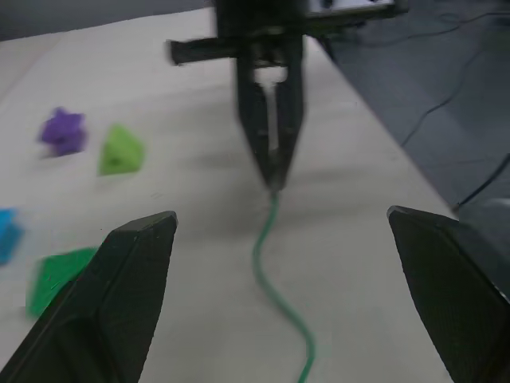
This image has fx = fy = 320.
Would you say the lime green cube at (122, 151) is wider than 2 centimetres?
Yep
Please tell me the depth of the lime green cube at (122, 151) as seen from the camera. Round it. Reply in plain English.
Somewhere near 24 centimetres.
